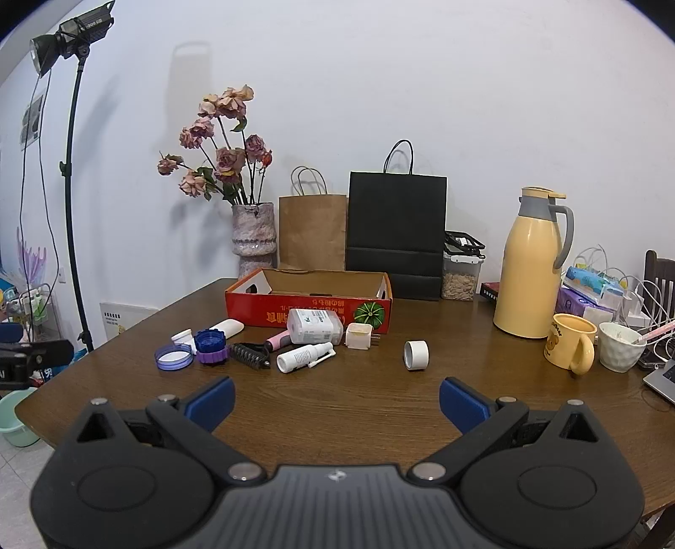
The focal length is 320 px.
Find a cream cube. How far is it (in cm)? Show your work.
Position in the image: (359, 335)
Edge pixels: (357, 349), (359, 323)
Apparent span = √((359 − 357)² + (349 − 323)²) = 26 px
Actual span ≈ 4.6 cm
Depth = focal length × actual span ÷ apparent span = 320 × 4.6 ÷ 26 = 56.6 cm
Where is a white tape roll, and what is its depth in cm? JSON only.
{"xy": [416, 356], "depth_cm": 45.4}
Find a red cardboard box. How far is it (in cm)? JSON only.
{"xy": [310, 304], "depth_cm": 59.7}
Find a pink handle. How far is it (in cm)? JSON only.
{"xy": [250, 354], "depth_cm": 46.9}
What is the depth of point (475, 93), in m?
0.71
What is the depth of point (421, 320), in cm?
67.7
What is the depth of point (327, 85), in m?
0.78
